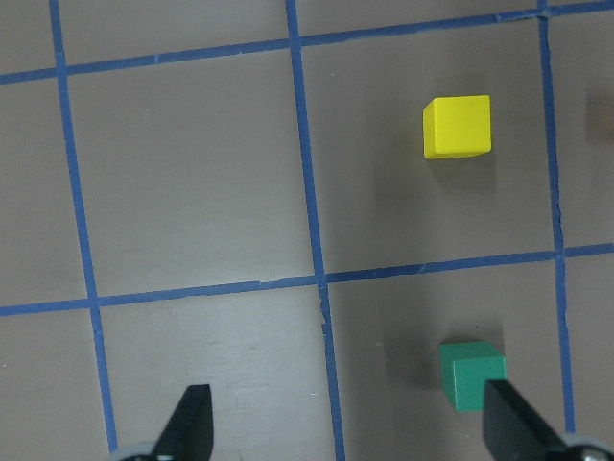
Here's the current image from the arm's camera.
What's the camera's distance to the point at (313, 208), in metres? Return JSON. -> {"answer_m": 0.452}
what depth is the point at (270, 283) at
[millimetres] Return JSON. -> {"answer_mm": 458}
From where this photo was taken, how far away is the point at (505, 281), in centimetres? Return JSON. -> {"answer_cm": 45.0}
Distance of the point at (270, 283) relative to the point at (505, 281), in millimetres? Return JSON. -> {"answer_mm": 238}
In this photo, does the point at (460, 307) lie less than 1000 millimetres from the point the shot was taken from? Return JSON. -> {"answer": true}
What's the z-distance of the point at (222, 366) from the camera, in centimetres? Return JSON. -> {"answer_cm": 46.5}
